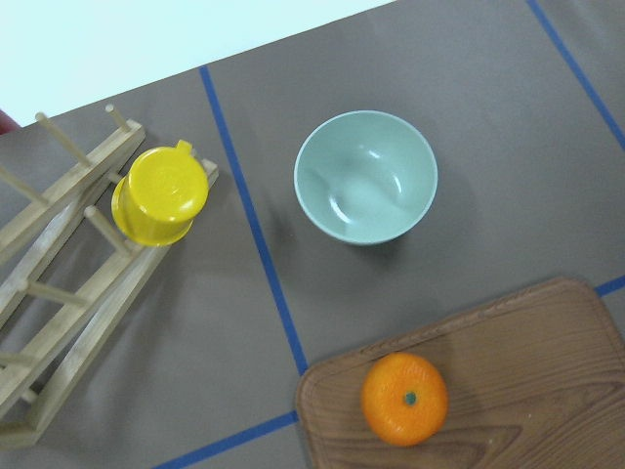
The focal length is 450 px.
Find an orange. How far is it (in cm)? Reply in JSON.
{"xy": [404, 401], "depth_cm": 35.6}
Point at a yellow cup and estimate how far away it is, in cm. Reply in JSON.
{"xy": [157, 200], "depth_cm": 37.2}
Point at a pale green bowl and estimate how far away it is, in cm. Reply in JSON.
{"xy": [365, 175], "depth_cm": 47.9}
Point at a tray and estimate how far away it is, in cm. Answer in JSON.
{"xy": [530, 363], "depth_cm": 40.9}
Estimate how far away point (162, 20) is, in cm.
66.8
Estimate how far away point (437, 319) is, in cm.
43.5
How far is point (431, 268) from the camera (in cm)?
45.2
